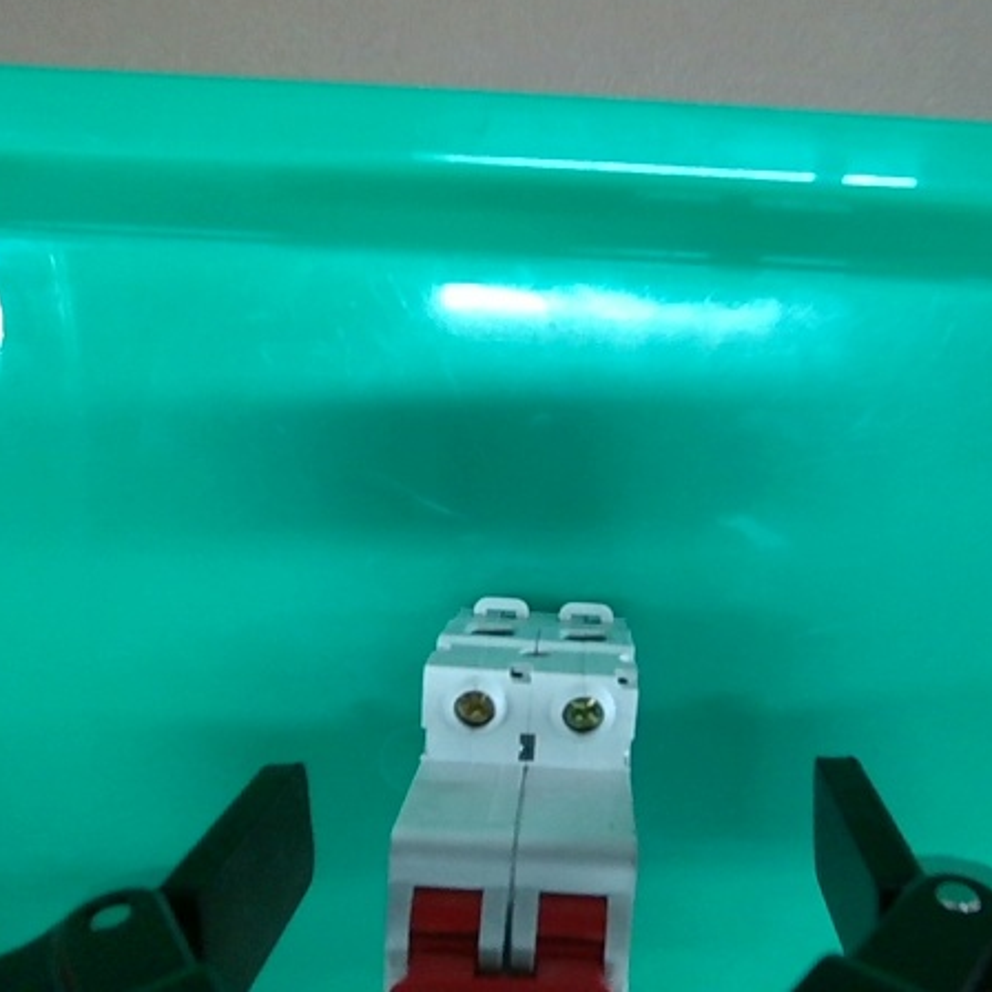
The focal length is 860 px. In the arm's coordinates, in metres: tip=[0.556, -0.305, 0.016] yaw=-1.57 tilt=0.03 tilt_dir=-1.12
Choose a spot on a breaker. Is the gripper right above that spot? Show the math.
Breaker: at (512, 871)
Where the gripper would land: (562, 776)
Offset right in the image ≈ -0.006 m
Offset up in the image ≈ 0.005 m, ignoring height (the point only appears below the landing spot because of the viewpoint)
Image right, in the arm's axes = (cos(yaw), sin(yaw)) = (cos(-1.57), sin(-1.57)) = (0.001, -1.000)
Image up, in the arm's axes = (-sin(yaw), cos(yaw)) = (1.000, 0.001)
Move = offset right × image right + offset up × image up = -0.006 × (0.001, -1.000) + 0.005 × (1.000, 0.001) = (0.005, 0.006) m
Goal = tip + move = (0.556, -0.305) + (0.005, 0.006) = (0.561, -0.299) m
Distance to move = √(0.005² + 0.006²) = 0.008 m
Lined up (within 0.02 m)? 0.008 < 0.02, so yes
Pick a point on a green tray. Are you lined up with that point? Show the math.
Green tray: at (920, 421)
Where the gripper would land: (562, 776)
Offset right in the image ≈ 0.076 m
Offset up in the image ≈ 0.065 m
Image right, in the arm's axes = (cos(yaw), sin(yaw)) = (cos(-1.57), sin(-1.57)) = (0.001, -1.000)
Image up, in the arm's axes = (-sin(yaw), cos(yaw)) = (1.000, 0.001)
Move = offset right × image right + offset up × image up = 0.076 × (0.001, -1.000) + 0.065 × (1.000, 0.001) = (0.065, -0.076) m
Goal = tip + move = (0.556, -0.305) + (0.065, -0.076) = (0.621, -0.381) m
Distance to move = √(0.065² + (-0.076)²) = 0.100 m
Lined up (within 0.02 m)? 0.100 ≥ 0.02, so no
